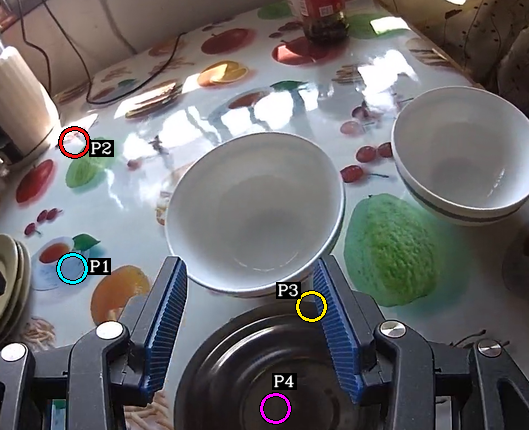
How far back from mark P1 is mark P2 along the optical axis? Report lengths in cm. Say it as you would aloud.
fourteen centimetres
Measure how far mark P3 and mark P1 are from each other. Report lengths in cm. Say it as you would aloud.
twenty-five centimetres
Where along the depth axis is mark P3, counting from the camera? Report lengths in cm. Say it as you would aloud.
nineteen centimetres
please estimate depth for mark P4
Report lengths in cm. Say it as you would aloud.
nineteen centimetres
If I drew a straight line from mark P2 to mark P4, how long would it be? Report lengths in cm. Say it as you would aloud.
forty-five centimetres
